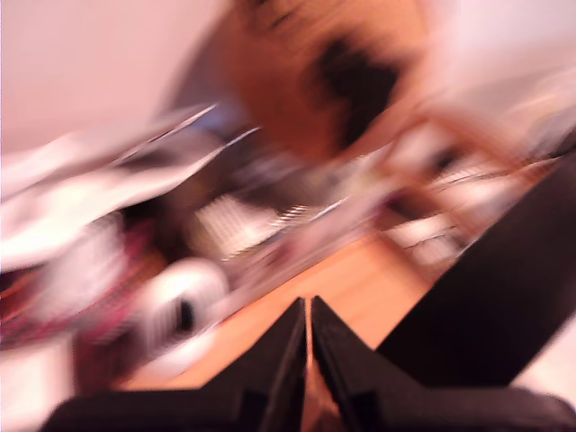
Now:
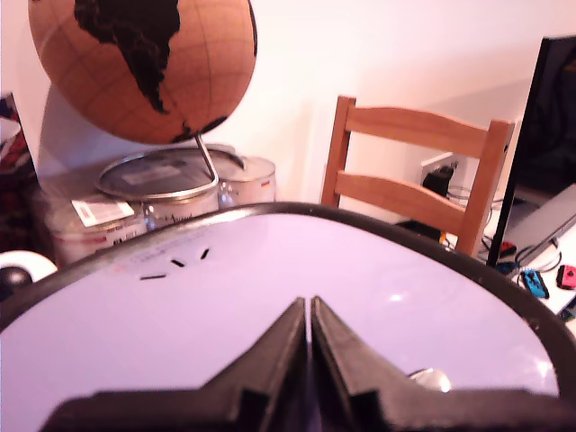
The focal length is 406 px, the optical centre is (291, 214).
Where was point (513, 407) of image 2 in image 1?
on the gripper
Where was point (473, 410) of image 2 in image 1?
on the gripper
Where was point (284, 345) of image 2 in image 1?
on the gripper
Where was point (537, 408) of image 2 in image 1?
on the gripper
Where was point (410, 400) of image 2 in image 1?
on the gripper
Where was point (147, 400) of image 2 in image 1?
on the gripper
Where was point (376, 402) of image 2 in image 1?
on the gripper
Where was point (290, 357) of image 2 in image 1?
on the gripper
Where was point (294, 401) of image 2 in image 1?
on the gripper
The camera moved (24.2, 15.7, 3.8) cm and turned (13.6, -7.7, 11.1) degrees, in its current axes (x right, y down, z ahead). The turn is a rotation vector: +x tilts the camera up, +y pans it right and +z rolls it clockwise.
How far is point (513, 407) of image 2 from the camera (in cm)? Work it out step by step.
In image 1: it moves with the camera, so can't triangulate
Estimated depth ≈ 5.3 cm
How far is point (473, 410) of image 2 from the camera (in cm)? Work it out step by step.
In image 1: it moves with the camera, so can't triangulate
Estimated depth ≈ 5.3 cm
